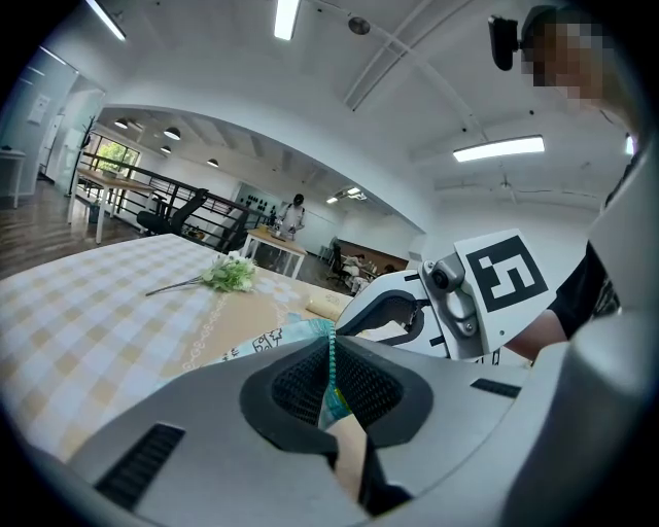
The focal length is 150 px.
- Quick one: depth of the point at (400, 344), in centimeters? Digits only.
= 12.4
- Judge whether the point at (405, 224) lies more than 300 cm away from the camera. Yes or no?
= Yes.
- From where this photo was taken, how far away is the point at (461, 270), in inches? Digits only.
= 4.1
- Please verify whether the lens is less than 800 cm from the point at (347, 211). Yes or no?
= Yes.
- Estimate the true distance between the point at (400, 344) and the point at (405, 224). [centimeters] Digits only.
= 472.1
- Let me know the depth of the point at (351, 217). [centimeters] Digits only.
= 558.4
